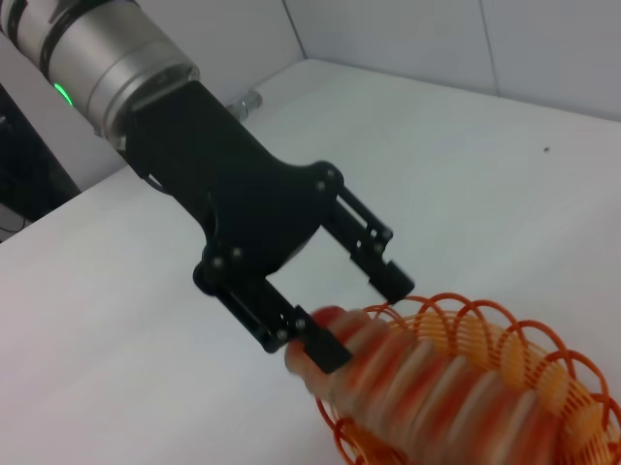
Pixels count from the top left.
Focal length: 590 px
Does the spot at column 559, row 68 fall at a range of less than 10 inches from the camera? Yes or no?
Answer:
no
Can you tell me whether the spot at column 356, row 39 or the spot at column 323, row 152 is closer to the camera?
Answer:
the spot at column 323, row 152
Please report the distance between the lens and the spot at column 457, row 221. (Unit: inches) Round it.
Answer:
19 inches
